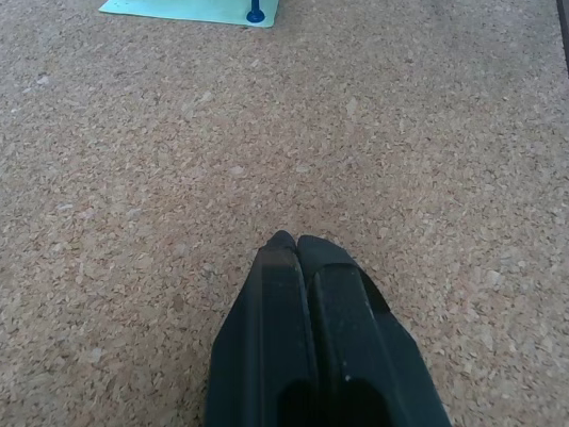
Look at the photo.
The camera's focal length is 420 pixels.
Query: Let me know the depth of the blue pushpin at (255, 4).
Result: About 6.7 inches.
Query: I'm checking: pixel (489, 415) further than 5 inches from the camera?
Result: No.
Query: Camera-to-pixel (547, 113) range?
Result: Approximately 5.6 inches.
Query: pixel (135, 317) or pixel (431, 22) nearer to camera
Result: Pixel (135, 317), by the look of it.
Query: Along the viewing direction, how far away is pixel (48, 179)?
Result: Its depth is about 4.7 inches.
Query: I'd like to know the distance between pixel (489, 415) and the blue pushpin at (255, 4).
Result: About 6.4 inches.
